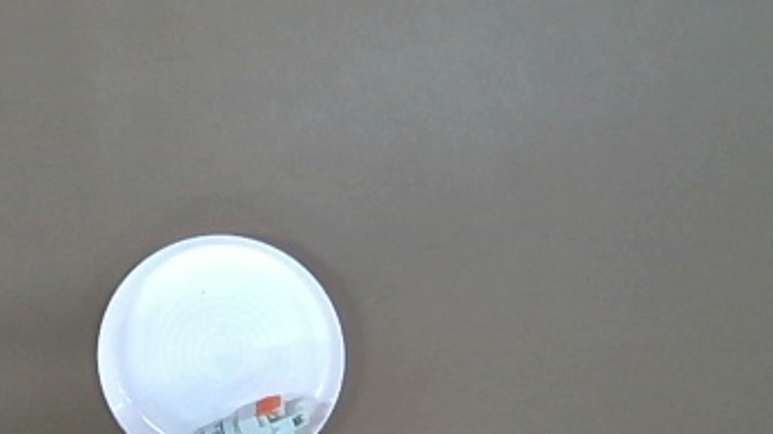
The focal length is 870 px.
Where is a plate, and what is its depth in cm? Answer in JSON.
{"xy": [219, 326], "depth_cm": 65.2}
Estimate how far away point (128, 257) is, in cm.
65.4
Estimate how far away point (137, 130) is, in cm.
64.3
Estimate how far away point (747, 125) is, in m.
0.63
